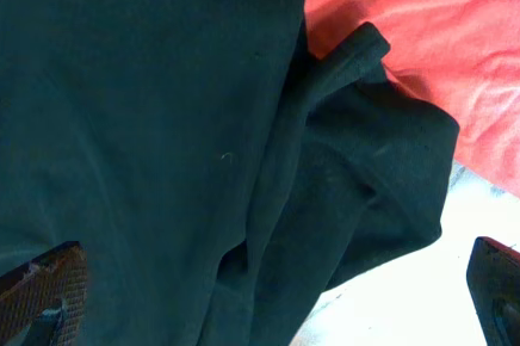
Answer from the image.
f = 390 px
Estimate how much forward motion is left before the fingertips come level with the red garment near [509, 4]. 14.0cm
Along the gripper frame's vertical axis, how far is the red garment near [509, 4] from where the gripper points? up by 4.7cm
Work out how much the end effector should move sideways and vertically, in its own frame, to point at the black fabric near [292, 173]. right by 1.0cm / down by 4.2cm
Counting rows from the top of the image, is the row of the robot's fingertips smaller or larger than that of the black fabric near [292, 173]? larger
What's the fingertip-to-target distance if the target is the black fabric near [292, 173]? 12.5cm
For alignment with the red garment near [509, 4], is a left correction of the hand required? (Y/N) N
